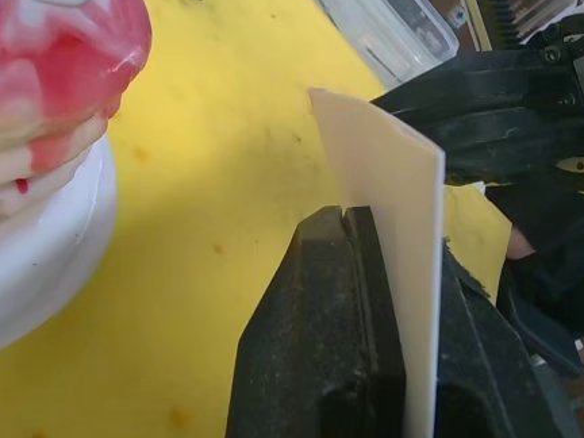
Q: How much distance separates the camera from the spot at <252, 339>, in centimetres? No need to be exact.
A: I'd estimate 6 centimetres.
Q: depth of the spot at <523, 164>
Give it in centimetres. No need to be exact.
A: 13 centimetres or so.
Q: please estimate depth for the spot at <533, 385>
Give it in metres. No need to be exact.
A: Close to 0.06 metres.
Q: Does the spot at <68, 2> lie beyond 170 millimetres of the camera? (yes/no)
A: no
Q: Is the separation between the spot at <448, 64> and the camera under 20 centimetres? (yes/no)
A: yes
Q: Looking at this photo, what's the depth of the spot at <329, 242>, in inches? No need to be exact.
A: Around 3 inches.
